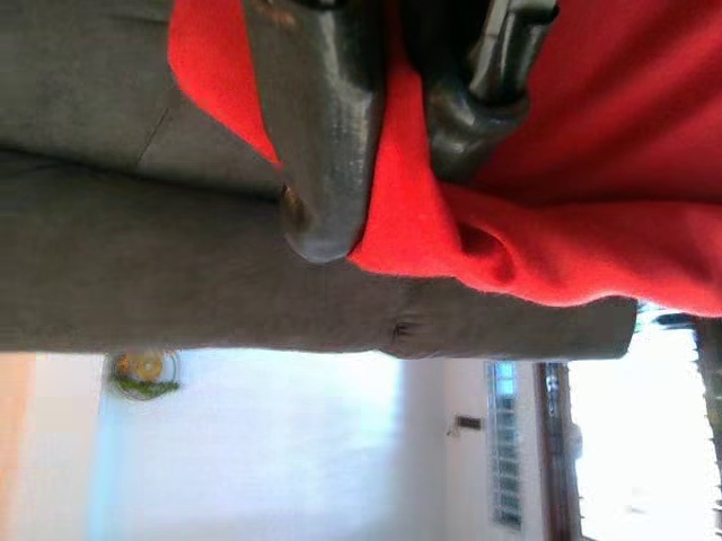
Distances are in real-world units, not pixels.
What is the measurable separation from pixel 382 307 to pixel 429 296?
0.103 meters

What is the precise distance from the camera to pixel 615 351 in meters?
0.997

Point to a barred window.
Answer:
(502, 444)

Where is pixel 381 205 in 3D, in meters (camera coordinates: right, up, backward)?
(0.003, 0.009, -0.062)

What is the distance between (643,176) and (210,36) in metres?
0.089

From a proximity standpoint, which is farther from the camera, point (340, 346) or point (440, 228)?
point (340, 346)

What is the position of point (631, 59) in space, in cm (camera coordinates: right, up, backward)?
(5.4, 4.3, -8.9)

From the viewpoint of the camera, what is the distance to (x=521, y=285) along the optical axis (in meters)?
0.075

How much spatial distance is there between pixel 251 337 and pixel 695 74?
2.036 feet

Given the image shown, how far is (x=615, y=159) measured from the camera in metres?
0.093

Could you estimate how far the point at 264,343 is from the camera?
66.5cm

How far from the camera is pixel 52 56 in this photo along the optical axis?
1.517 feet

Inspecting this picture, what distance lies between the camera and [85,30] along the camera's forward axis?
0.470 meters

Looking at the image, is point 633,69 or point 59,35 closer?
point 633,69

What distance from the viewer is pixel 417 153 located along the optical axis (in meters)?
0.058

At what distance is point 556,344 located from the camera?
3.041 ft

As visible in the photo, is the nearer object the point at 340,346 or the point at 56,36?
the point at 56,36

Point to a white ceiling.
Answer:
(281,452)

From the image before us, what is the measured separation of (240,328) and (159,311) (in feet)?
0.363
